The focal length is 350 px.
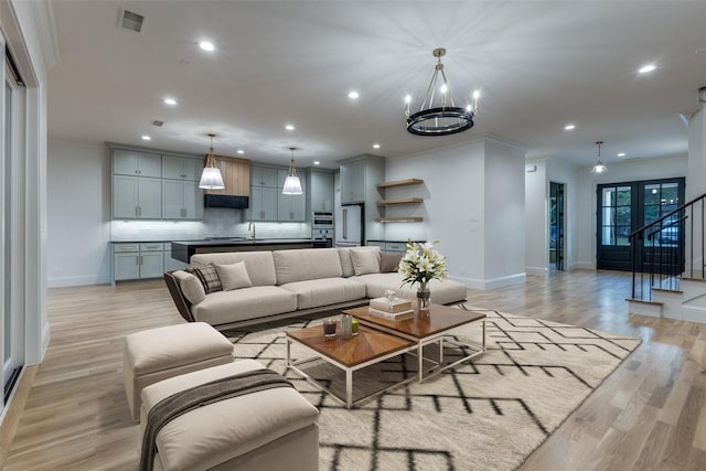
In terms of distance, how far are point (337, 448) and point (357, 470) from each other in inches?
7.7

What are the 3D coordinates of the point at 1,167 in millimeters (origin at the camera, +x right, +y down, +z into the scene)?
(-1957, -381, 1940)

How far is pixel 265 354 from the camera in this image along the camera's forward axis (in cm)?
310

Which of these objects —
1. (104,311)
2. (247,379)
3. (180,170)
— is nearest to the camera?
(247,379)

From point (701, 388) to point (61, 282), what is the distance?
29.8 ft

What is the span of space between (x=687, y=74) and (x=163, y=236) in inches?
354

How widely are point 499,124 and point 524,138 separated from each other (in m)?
1.26

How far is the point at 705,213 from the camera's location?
4.58 m

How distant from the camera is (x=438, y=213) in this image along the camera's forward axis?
710 cm

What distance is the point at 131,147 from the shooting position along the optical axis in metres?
7.03

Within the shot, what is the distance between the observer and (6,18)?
6.63ft

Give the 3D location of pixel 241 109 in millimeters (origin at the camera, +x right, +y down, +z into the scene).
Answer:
(-1574, -1768, 4898)

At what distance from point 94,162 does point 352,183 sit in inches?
210

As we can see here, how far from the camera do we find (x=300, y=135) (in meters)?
6.25

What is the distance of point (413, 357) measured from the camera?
301cm

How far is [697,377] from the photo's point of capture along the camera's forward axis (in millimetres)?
2615

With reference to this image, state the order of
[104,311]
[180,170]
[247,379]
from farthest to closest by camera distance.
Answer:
1. [180,170]
2. [104,311]
3. [247,379]

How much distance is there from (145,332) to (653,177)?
10682 millimetres

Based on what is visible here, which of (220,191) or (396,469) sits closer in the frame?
(396,469)

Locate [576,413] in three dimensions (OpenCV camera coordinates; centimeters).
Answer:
(137, 109, 214)

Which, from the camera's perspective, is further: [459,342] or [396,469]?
[459,342]

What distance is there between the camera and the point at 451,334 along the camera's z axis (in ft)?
11.8

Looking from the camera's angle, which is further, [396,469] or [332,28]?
[332,28]
